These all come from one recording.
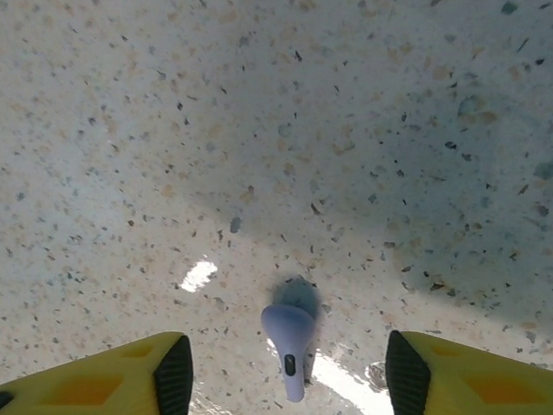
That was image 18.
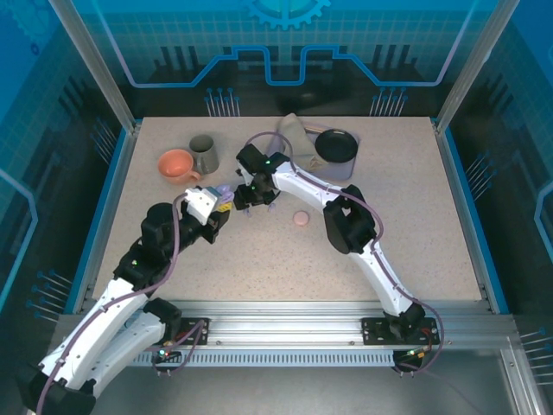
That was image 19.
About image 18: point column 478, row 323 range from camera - 4.1 inches
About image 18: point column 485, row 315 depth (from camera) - 4.0 inches
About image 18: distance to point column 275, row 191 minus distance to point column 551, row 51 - 1.2 inches
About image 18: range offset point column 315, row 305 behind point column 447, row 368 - 2.0 inches
